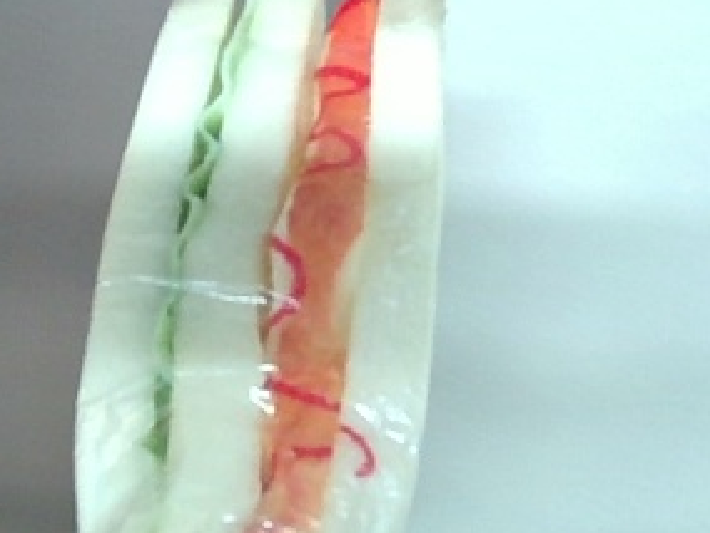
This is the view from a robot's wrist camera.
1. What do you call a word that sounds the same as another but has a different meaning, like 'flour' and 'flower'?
It is called a homophone.
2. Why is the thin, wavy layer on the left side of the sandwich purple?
It's green, not purple.
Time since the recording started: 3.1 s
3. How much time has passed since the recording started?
3.1 seconds have passed since the recording started.
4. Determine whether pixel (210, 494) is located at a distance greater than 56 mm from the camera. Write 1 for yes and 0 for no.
1
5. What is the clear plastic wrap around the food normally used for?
It is used to keep food fresh and clean.
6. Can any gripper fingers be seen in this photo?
No, none are visible.
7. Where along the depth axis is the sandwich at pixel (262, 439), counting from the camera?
118 mm
